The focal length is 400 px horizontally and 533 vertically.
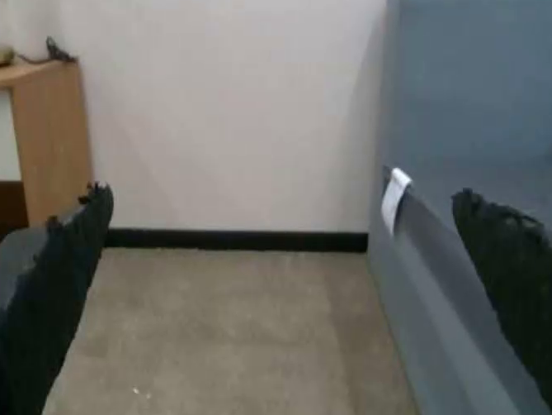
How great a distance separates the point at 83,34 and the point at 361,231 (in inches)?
35.67

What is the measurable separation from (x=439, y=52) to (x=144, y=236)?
0.889 metres

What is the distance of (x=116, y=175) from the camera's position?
3.821 ft

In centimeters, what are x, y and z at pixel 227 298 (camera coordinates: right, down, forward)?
(-12.9, 17.7, 104.5)

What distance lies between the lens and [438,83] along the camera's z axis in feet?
3.161

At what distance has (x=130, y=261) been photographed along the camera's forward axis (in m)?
1.160

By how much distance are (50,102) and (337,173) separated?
2.539 feet

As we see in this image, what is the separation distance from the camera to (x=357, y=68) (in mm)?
1112

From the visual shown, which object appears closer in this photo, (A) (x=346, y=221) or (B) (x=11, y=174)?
(B) (x=11, y=174)

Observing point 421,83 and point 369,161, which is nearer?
point 421,83

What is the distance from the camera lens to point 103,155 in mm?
1147

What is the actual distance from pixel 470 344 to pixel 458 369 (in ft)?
0.137

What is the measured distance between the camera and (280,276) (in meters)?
1.134

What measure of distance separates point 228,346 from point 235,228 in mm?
371

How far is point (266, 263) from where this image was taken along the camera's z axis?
46.67 inches

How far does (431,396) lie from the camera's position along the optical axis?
2.223 ft

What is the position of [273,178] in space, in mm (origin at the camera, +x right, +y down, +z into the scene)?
(-10, -65, 1184)

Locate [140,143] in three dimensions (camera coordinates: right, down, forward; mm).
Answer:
(-396, -141, 1143)

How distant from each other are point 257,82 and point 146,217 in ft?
1.490

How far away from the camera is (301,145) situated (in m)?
1.163

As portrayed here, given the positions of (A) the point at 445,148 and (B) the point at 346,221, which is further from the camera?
(B) the point at 346,221
